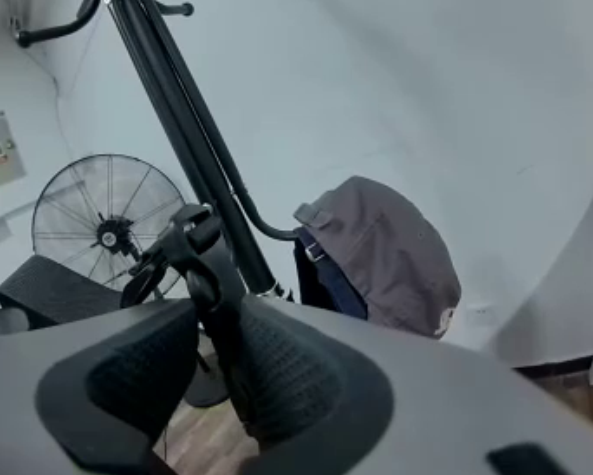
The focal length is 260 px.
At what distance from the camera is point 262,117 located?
2.557ft

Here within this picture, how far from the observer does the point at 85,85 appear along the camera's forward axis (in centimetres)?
110.6

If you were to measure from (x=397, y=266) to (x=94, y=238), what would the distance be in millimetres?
1321

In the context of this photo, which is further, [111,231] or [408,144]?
[111,231]

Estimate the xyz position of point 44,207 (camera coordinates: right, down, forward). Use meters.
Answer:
(-1.140, -0.076, 0.857)

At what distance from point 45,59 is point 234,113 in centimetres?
207.1

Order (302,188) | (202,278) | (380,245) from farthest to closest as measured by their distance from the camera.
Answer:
1. (302,188)
2. (380,245)
3. (202,278)

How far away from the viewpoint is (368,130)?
0.676m

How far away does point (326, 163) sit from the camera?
77.9 centimetres

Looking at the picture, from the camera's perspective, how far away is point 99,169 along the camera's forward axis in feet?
3.144

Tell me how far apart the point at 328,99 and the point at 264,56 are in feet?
0.785

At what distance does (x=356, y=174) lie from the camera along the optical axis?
75.5 centimetres

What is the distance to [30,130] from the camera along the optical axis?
1.177 metres

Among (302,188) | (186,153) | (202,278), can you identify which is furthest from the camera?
(302,188)

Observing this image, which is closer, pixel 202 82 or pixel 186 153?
pixel 186 153

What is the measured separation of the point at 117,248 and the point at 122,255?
5.9cm

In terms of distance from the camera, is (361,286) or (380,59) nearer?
(361,286)

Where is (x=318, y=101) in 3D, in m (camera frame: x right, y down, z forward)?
(0.076, -0.370, 0.683)

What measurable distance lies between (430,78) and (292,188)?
1.688 ft

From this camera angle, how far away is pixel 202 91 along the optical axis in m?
0.813

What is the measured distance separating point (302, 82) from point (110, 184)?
98.2 centimetres

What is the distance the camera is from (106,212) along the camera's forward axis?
1.046 meters

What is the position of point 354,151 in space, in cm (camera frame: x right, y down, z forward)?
(16.8, -23.0, 72.3)
